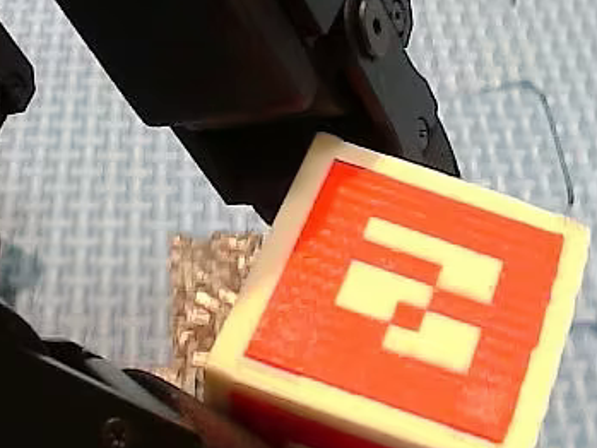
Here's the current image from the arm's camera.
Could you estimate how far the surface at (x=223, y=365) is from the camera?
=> 4.1 in
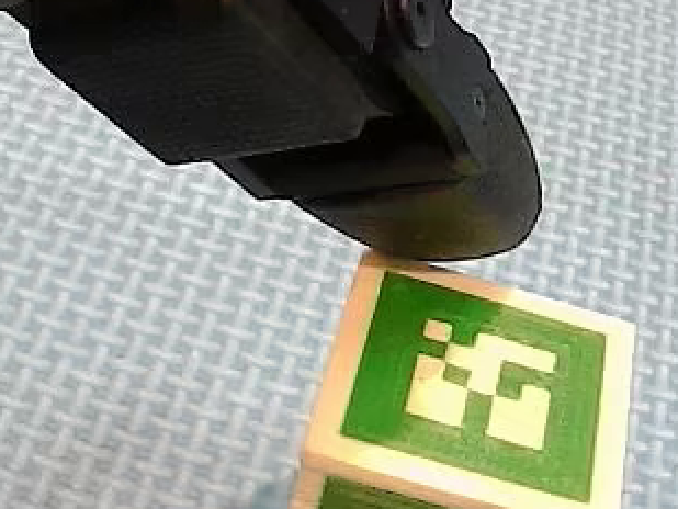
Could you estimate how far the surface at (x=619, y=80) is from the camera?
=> 11.5 in
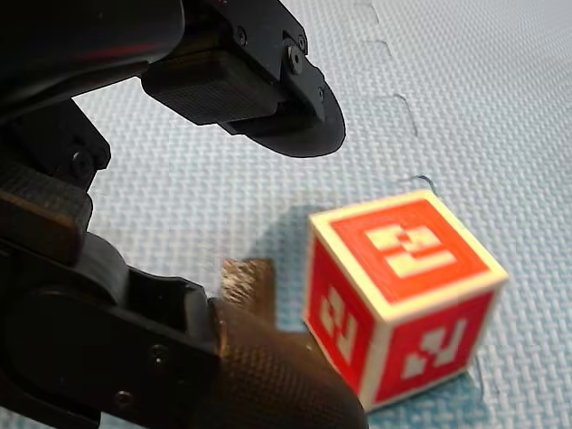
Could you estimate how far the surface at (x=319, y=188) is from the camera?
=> 7.9 in
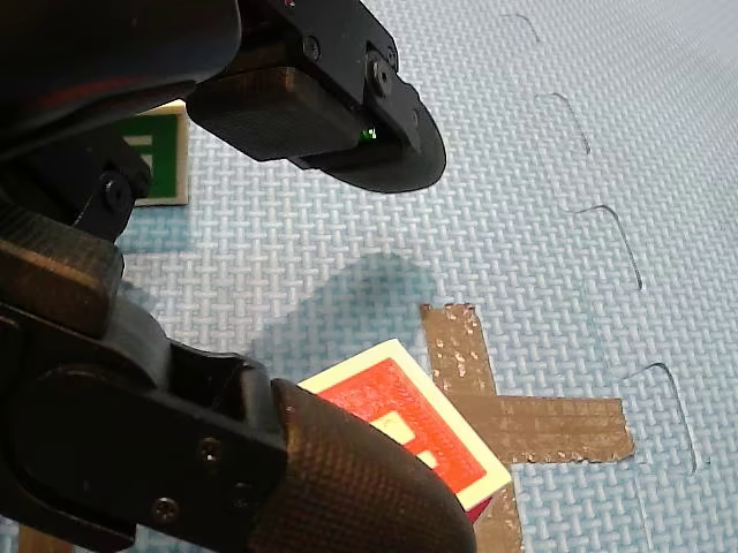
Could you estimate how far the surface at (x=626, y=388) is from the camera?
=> 7.1 in
